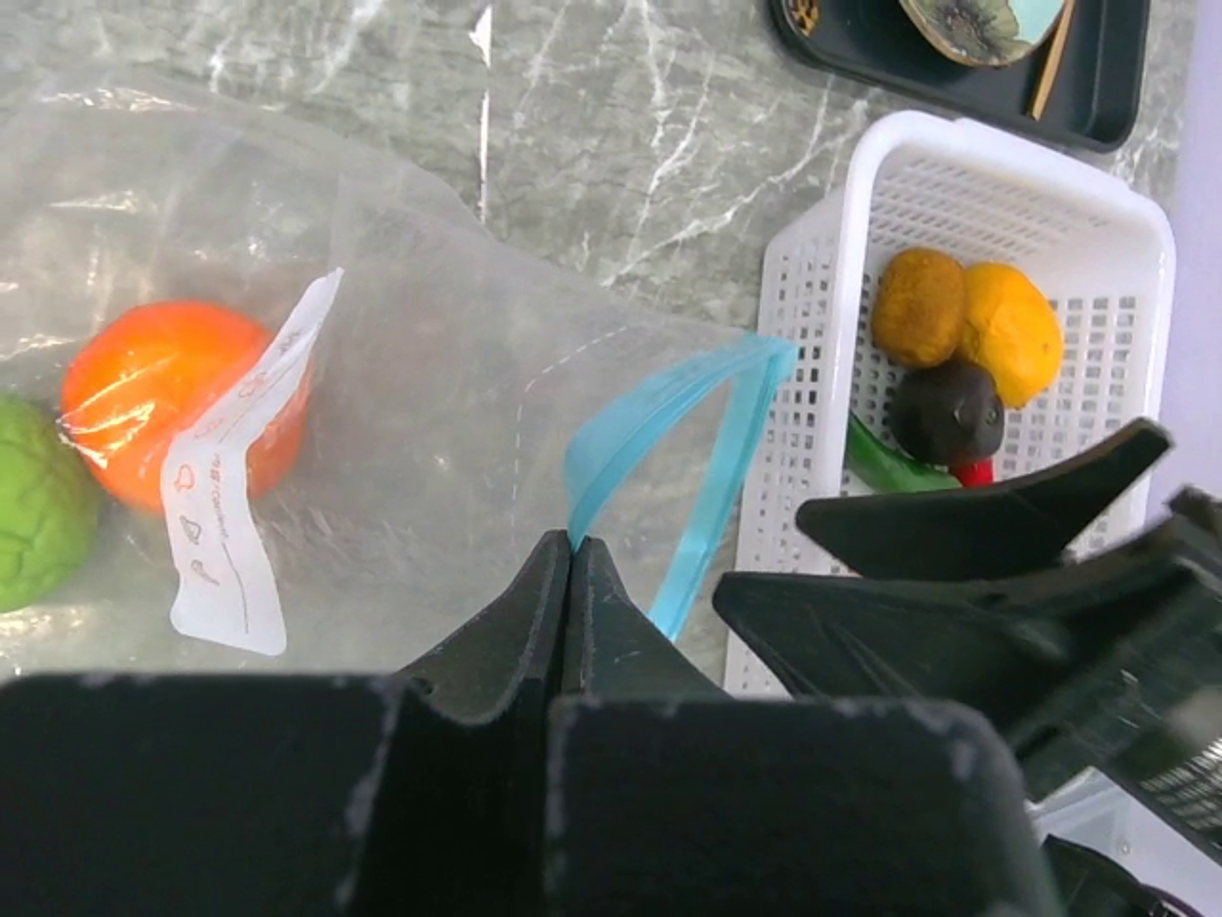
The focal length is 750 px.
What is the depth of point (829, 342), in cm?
31.8
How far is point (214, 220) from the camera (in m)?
0.292
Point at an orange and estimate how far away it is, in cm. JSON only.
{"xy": [1012, 333], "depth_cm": 43.3}
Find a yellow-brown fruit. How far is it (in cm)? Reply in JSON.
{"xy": [919, 316], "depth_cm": 41.9}
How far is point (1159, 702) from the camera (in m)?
0.160
